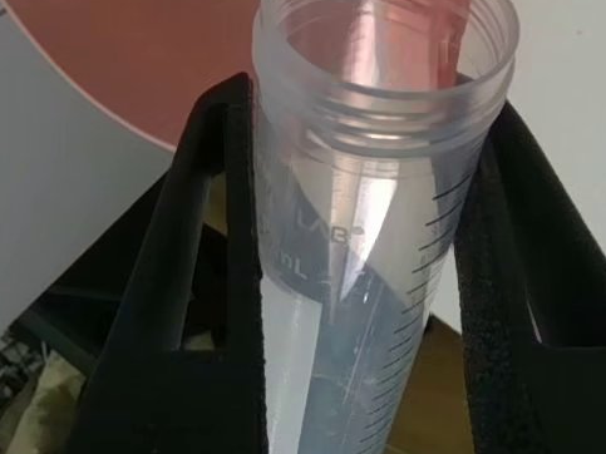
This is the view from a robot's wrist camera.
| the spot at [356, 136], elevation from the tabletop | 153 millimetres |
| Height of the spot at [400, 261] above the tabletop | 151 millimetres |
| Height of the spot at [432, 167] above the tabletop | 148 millimetres |
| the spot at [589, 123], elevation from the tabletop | 0 millimetres |
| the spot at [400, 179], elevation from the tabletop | 150 millimetres |
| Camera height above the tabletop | 215 millimetres |
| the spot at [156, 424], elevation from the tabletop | 195 millimetres |
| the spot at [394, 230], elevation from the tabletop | 151 millimetres |
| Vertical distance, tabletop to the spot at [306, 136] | 155 millimetres |
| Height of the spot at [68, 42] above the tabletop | 76 millimetres |
